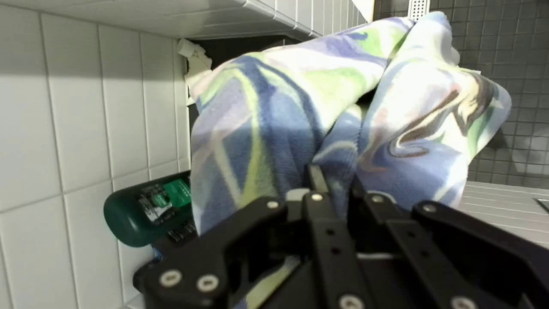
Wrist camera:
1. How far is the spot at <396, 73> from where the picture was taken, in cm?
16.8 centimetres.
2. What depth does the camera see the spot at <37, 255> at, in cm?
38.9 centimetres.
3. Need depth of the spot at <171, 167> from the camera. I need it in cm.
59.9 centimetres.
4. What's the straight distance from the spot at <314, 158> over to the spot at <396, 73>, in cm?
6.6 centimetres.
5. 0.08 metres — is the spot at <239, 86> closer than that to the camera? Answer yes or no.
No.
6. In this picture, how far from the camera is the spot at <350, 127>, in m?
0.155 metres.
